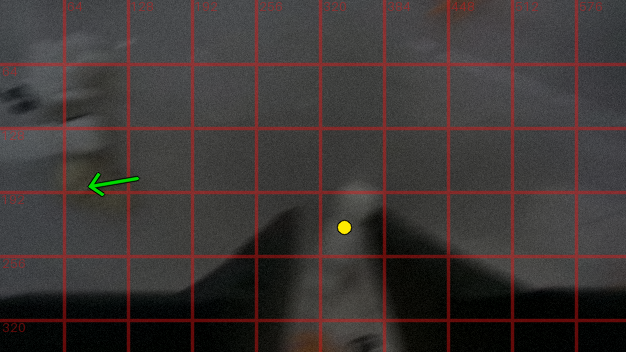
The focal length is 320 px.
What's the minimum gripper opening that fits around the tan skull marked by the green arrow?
0.6 inches
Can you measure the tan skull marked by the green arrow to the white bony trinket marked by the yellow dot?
3.5 inches
